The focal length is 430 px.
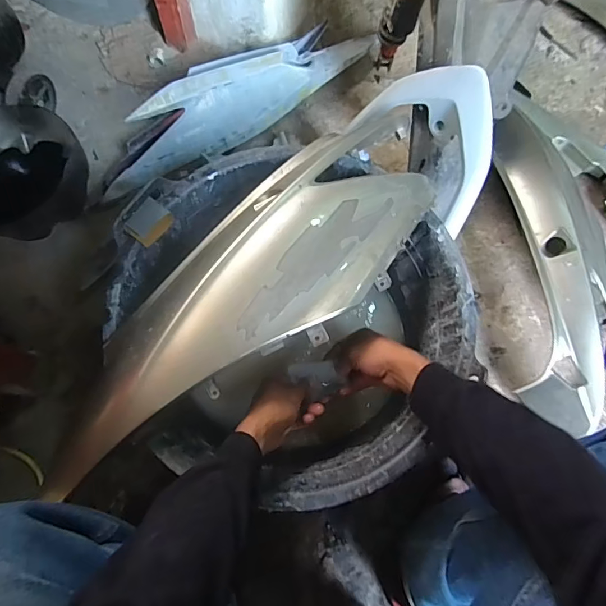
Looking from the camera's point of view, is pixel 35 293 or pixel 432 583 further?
pixel 35 293

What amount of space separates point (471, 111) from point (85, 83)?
32.02 inches

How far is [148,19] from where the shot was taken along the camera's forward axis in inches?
36.46

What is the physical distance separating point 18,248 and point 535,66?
3.881 ft

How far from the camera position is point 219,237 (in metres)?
0.523

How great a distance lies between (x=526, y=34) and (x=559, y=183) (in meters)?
0.252

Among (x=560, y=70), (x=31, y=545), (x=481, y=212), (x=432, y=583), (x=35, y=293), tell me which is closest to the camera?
(x=31, y=545)

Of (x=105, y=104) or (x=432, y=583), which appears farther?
(x=105, y=104)

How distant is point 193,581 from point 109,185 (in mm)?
737

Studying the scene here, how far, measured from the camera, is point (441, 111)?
0.675 metres

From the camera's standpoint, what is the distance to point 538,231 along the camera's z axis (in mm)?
739

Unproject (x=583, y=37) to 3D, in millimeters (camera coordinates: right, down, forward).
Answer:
(668, -635, 1047)

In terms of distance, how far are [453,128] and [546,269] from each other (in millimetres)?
275

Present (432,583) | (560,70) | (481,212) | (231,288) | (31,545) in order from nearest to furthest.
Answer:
(31,545) < (231,288) < (432,583) < (481,212) < (560,70)

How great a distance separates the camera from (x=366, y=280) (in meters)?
0.515

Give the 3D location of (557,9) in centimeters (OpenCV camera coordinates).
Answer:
(61.1, -70.7, 105.2)

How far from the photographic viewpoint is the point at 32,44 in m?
0.940

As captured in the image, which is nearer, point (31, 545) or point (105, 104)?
point (31, 545)

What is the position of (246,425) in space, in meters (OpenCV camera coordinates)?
(-0.064, 0.135, 0.479)

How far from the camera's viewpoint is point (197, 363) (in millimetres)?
460

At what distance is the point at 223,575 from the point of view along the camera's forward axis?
1.103ft

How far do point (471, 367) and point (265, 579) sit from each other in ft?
1.442

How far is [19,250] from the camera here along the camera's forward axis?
0.770 m
